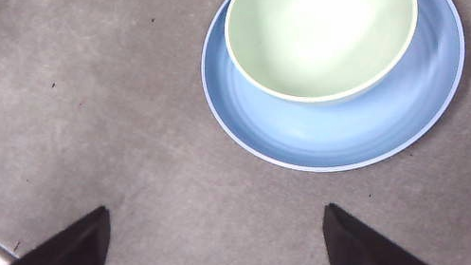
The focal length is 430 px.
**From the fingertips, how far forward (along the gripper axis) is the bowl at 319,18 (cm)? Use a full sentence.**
Moving straight along its axis, the tool tip reaches the level of the bowl at 319,18 after 28.1 cm.

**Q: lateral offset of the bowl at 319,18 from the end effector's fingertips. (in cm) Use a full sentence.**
With respect to the gripper tips, the lateral displacement of the bowl at 319,18 is 9.2 cm to the right.

